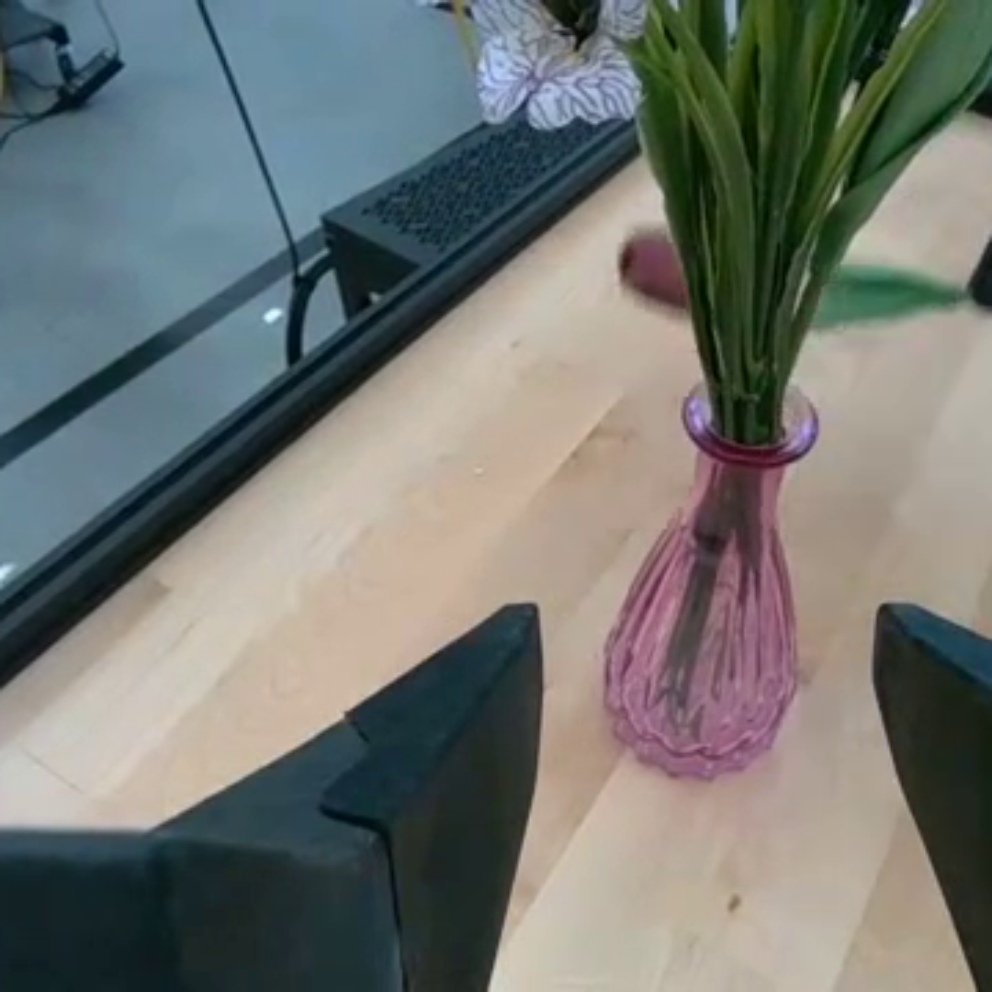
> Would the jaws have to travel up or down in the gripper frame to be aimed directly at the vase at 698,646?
down
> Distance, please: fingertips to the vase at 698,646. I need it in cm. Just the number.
17.8
